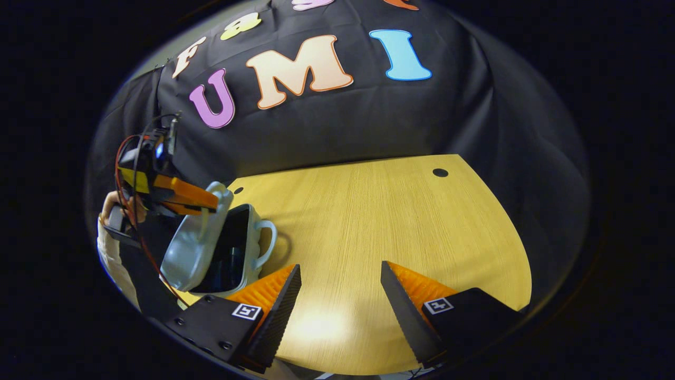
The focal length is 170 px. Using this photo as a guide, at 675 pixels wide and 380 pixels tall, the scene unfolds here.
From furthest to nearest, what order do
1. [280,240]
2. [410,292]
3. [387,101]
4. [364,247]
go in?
[387,101] > [280,240] > [364,247] > [410,292]

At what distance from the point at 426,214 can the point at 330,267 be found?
0.943ft

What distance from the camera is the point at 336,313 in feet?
0.82

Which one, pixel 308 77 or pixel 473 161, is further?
pixel 473 161

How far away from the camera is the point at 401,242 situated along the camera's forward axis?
0.36 m

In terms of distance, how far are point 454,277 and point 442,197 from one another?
10.87 inches

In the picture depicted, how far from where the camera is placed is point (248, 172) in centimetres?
76.5

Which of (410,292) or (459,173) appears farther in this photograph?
(459,173)

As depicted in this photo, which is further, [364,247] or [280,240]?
[280,240]

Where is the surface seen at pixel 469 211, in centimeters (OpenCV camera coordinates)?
(36.4, 5.1, 36.3)

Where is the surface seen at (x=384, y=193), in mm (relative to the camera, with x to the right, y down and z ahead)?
(142, -4, 508)

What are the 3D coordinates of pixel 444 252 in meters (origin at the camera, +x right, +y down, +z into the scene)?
(0.238, 0.144, 0.302)

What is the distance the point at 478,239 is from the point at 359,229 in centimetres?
31.3

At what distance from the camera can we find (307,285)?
31.5 cm

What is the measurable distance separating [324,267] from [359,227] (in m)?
0.15

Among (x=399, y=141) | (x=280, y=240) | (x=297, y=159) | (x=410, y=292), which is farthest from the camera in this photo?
(x=297, y=159)

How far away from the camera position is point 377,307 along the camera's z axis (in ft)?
0.81

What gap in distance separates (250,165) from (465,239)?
893 mm

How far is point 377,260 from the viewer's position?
337 millimetres

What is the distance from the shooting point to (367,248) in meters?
0.37

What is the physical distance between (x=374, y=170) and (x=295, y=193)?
309mm

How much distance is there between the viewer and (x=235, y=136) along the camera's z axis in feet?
2.03

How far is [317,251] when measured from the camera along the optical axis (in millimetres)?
389
